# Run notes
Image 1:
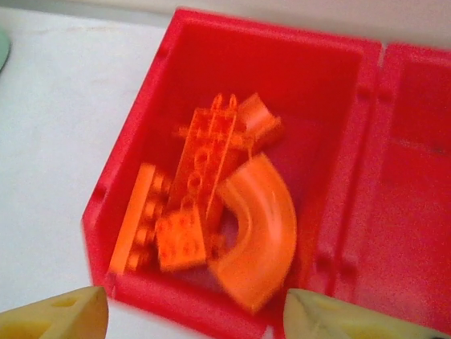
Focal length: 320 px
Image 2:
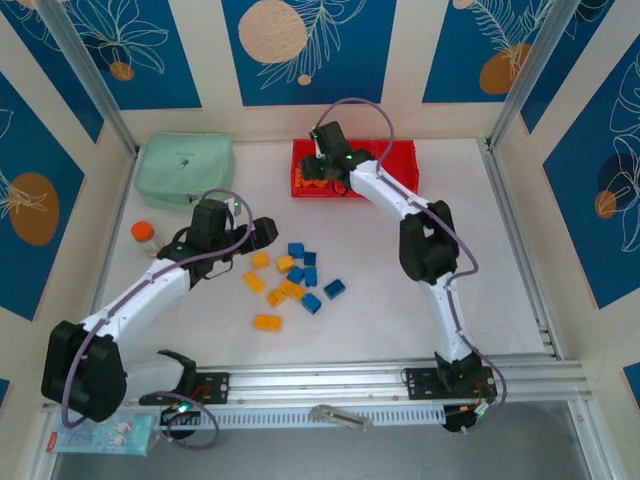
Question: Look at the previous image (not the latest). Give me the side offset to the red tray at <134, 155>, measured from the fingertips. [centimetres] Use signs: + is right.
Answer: -3

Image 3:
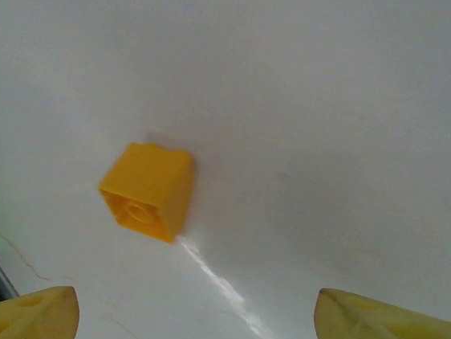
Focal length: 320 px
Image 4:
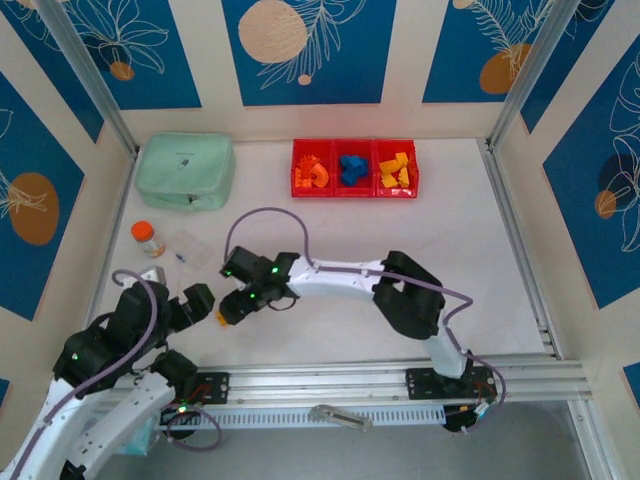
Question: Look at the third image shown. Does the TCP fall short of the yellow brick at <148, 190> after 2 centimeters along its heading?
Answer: yes

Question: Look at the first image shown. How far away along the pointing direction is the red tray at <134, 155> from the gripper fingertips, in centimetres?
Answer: 10

